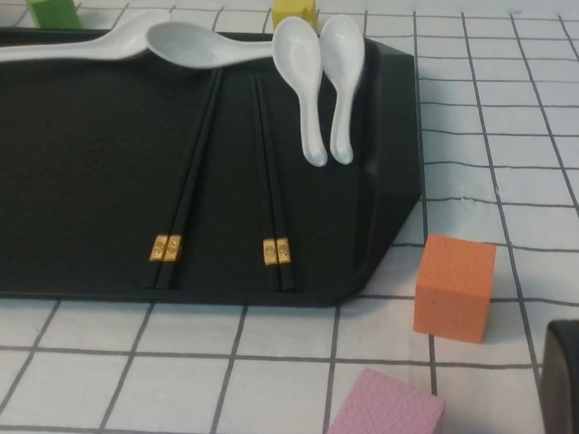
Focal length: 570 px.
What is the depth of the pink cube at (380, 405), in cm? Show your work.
Real size ≈ 3.8 cm
Opposite edges: (341, 405), (444, 405)
Size in pixels = 444 - 341 = 103 px
Depth = focal length × real size / size in pixels = 570 × 3.8 / 103 = 21.0 cm
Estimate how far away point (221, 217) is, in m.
0.323
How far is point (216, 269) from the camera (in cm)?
29.6
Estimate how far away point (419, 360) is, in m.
0.257
